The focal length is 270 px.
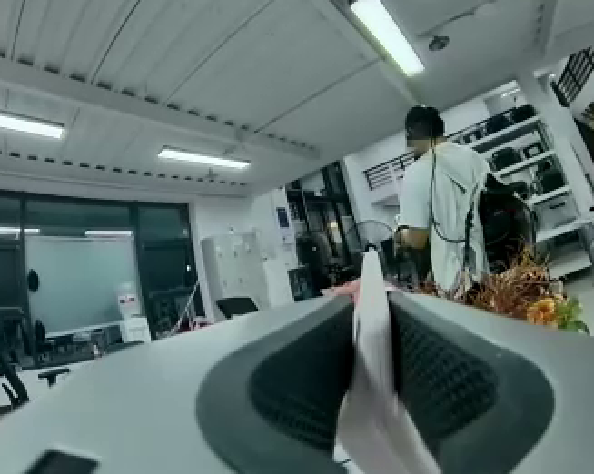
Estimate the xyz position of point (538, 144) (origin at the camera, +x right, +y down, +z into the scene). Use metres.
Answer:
(2.659, -0.898, 2.173)

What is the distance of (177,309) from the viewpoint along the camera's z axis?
14.019ft

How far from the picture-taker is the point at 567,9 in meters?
1.327

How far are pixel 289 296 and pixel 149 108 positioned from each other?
3603 mm

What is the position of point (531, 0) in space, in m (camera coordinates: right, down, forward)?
(2.216, -2.203, 1.363)

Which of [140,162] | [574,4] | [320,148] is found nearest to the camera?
[574,4]

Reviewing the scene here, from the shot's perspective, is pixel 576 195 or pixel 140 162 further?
pixel 140 162

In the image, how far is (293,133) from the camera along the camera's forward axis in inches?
140.66

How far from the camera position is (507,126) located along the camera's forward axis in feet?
7.715

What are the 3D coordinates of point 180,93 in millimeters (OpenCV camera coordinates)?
(-1156, -1276, 2337)

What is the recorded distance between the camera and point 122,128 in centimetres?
268.1

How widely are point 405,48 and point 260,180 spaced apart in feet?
11.633

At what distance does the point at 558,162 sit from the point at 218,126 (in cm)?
394.0

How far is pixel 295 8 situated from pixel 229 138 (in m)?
1.751

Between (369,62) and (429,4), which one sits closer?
(429,4)

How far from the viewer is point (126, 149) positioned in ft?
10.268

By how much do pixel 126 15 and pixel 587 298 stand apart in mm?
4216

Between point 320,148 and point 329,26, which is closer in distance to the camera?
point 329,26

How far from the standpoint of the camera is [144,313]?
3930 millimetres

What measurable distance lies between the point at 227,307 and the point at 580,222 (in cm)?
332.3

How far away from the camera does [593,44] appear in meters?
1.510

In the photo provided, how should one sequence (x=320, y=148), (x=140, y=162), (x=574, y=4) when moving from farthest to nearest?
(x=320, y=148)
(x=140, y=162)
(x=574, y=4)

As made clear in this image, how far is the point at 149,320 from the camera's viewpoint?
396.8 cm
